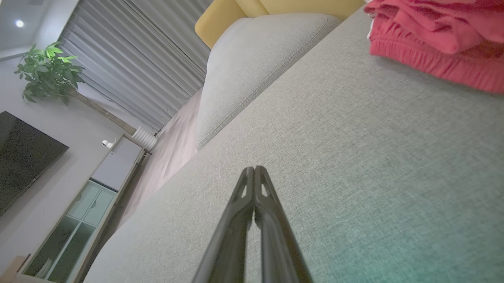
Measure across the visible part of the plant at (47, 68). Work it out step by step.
True size ≈ 65.1 cm
Edges: (45, 48), (52, 98)
Size in pixels = sqrt((52 - 45)^2 + (98 - 48)^2) = 50 px
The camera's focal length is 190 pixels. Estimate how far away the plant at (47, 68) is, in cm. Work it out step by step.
Distance = focal length * true size / size in pixels = 190 * 65.1 / 50 = 247.4 cm
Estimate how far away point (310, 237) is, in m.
0.135
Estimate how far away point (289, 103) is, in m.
0.253
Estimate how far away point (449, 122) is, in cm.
11.6
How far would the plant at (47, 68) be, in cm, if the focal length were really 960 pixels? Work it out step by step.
Distance = focal length * true size / size in pixels = 960 * 65.1 / 50 = 1249.9 cm
